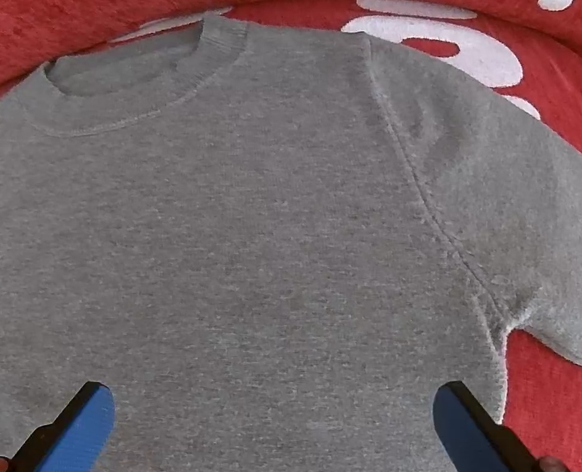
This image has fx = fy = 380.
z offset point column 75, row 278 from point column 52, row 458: 0.124 metres
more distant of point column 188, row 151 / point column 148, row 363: point column 188, row 151
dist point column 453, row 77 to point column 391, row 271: 0.137 metres
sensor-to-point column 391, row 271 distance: 0.181 metres
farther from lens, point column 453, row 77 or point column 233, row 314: point column 453, row 77
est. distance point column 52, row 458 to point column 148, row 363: 0.111 metres
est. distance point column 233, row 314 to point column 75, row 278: 0.094 metres
